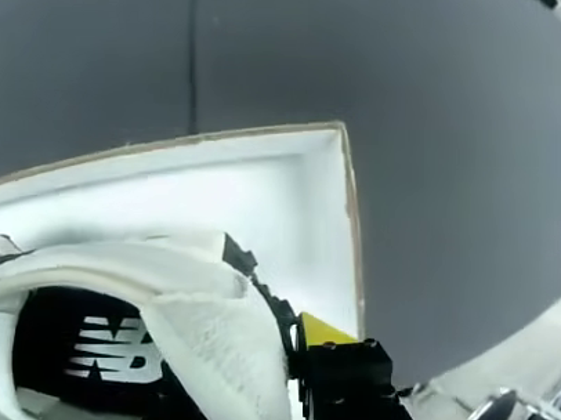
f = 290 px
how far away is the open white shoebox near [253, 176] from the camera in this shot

Judging by eye, the open white shoebox near [253, 176] is 255 millimetres from the camera.

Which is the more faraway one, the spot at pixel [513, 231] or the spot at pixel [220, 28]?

Of the spot at pixel [513, 231] and the spot at pixel [220, 28], the more distant from the viewpoint is the spot at pixel [513, 231].

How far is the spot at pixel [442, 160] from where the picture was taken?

Looking through the camera, the spot at pixel [442, 160] is about 297 millimetres away.

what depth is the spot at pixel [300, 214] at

The camera sees the spot at pixel [300, 214] at a depth of 263 millimetres.

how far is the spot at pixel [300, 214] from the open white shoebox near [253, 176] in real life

Measured point to point, the open white shoebox near [253, 176] and the spot at pixel [300, 214] are 55 millimetres apart.

